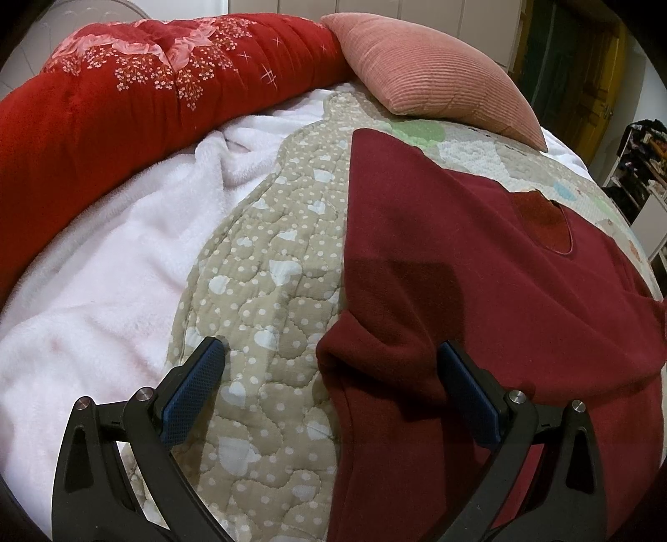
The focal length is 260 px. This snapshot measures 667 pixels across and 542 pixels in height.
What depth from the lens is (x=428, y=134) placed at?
26.2 cm

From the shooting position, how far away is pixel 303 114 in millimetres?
297

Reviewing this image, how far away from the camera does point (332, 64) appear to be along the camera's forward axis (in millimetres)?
366

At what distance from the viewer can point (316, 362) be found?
0.110 m

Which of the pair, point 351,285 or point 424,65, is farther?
point 424,65

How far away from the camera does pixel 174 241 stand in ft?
0.475

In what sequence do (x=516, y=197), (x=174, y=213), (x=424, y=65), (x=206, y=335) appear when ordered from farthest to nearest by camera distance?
(x=424, y=65) → (x=516, y=197) → (x=174, y=213) → (x=206, y=335)

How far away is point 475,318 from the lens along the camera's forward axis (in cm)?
11.4

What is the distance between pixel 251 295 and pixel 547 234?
249mm

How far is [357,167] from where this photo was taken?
0.146 m

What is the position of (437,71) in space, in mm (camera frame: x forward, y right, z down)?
(236, 140, -263)

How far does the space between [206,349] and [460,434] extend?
4.40 inches

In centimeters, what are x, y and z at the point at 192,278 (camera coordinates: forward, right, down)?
(12.1, -7.1, 0.3)

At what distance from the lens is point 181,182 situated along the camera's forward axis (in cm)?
16.4

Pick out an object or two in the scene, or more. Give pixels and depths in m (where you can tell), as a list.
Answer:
- pink pillow [433,79]: 0.237 m
- quilt [267,266]: 0.137 m
- red blanket [125,95]
- sweater [479,292]: 0.120 m

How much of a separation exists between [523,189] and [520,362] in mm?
234

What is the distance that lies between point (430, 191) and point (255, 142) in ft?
0.628
